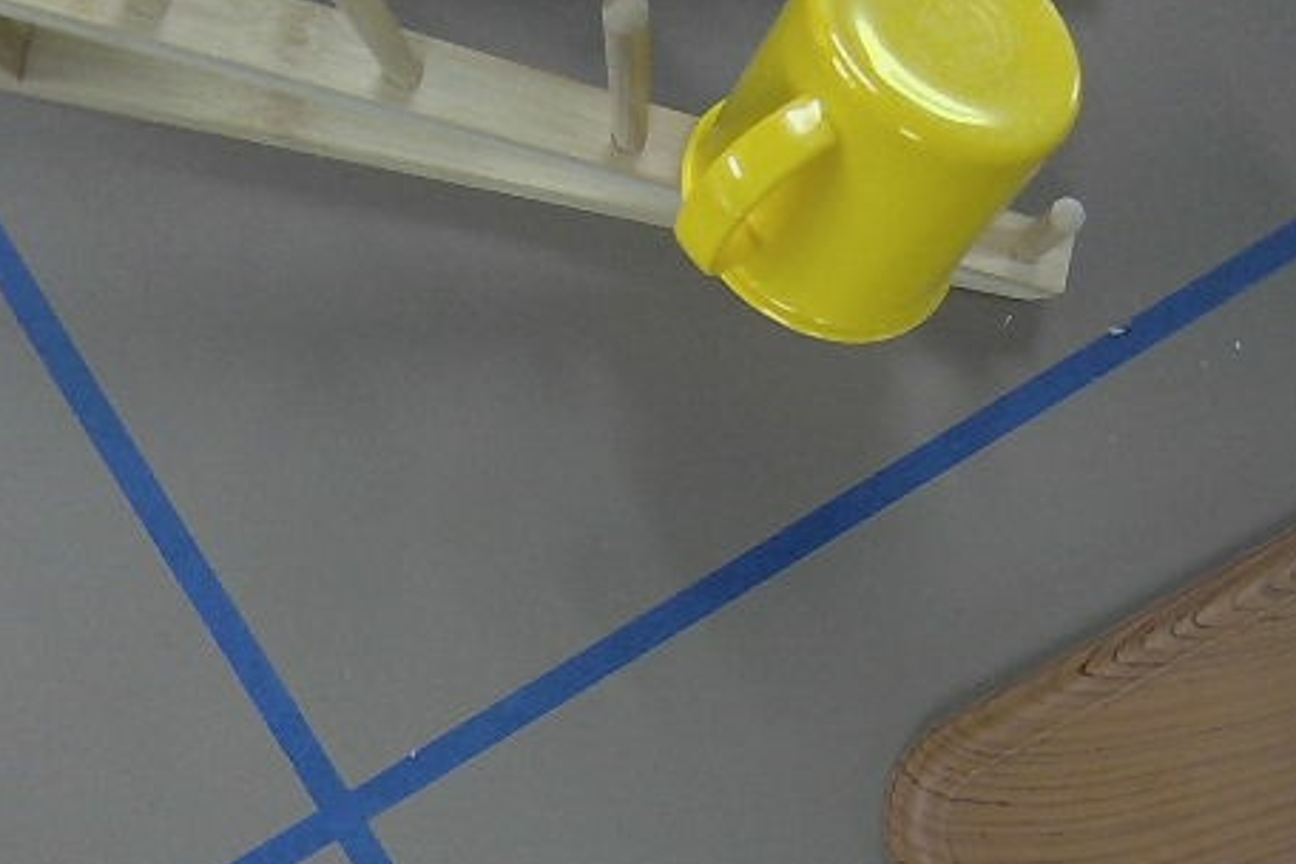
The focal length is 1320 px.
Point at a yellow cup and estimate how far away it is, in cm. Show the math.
Position in the image: (908, 95)
Edges: (763, 45), (994, 215)
Size in pixels = √((994 - 763)² + (215 - 45)²) = 287 px
Physical size ≈ 6.2 cm
Depth = focal length × physical size / size in pixels = 1320 × 6.2 / 287 = 28.5 cm
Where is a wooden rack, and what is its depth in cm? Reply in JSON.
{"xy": [55, 9], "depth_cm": 29.5}
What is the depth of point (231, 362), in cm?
38.0
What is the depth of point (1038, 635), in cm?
38.3
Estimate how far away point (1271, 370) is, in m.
0.384
